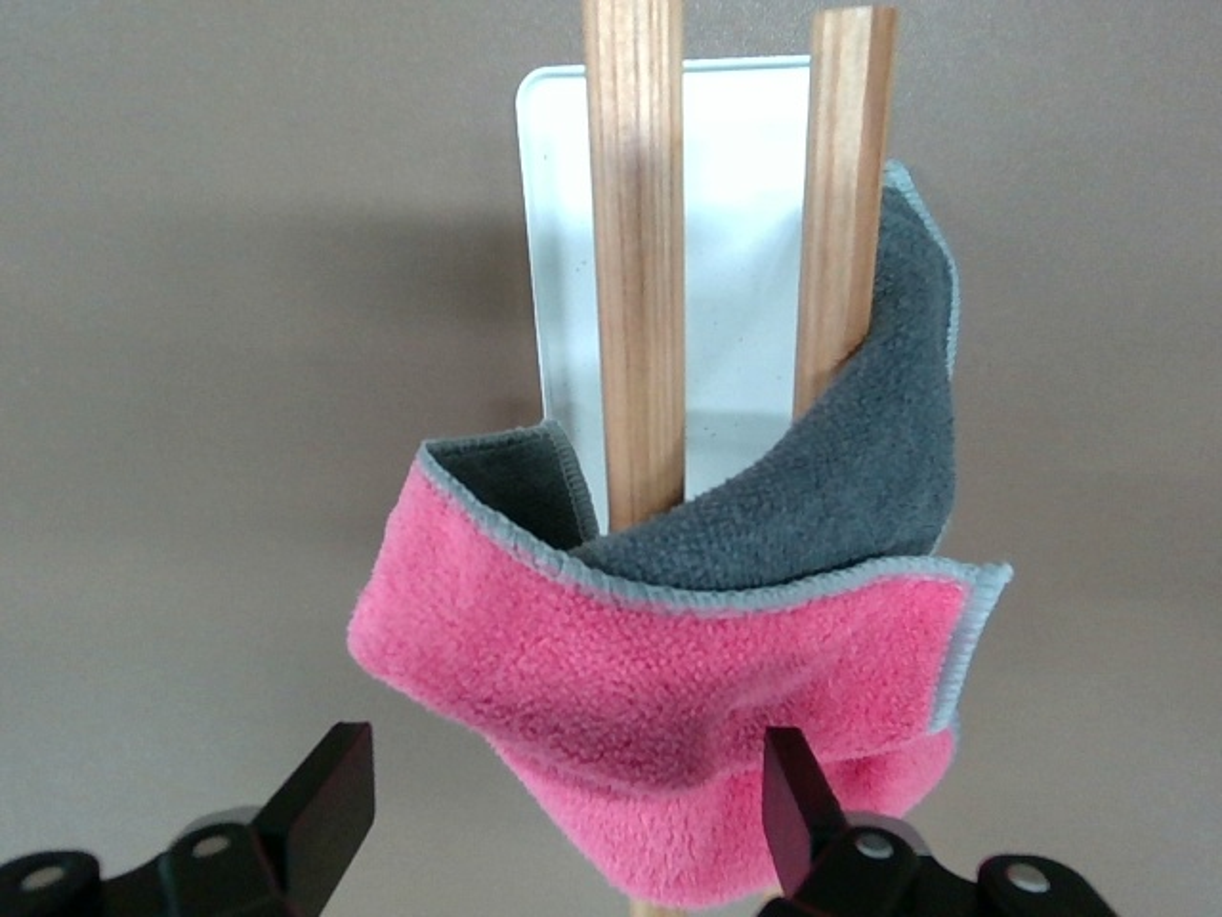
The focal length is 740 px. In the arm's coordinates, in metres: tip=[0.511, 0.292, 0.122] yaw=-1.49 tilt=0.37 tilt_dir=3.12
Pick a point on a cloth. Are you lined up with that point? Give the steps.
Cloth: at (709, 690)
Spot straight below the gripper: (570, 746)
Error right in the image ≈ 0.028 m
Error up in the image ≈ 0.036 m
Image right, in the arm's axes = (cos(yaw), sin(yaw)) = (cos(-1.49), sin(-1.49)) = (0.081, -0.997)
Image up, in the arm's axes = (-sin(yaw), cos(yaw)) = (0.997, 0.081)
Move = error right * image right + error up * image up = 0.028 * (0.081, -0.997) + 0.036 * (0.997, 0.081) = (0.038, -0.025) m
New position = tip + move = (0.511, 0.292) + (0.038, -0.025) = (0.549, 0.267) m
Length of the move = sqrt(0.038^2 + (-0.025)^2) = 0.045 m
Lined up (within 0.02 m)? 0.045 >= 0.02, so no
